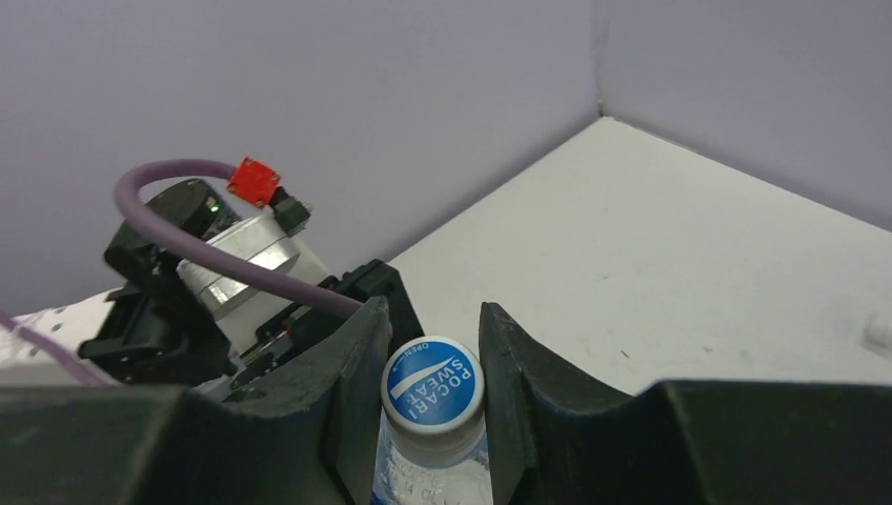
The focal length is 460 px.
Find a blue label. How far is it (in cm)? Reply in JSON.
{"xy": [431, 381], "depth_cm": 12.5}
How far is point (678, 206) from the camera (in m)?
0.689
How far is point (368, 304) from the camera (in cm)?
13.9
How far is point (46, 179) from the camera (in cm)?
50.8
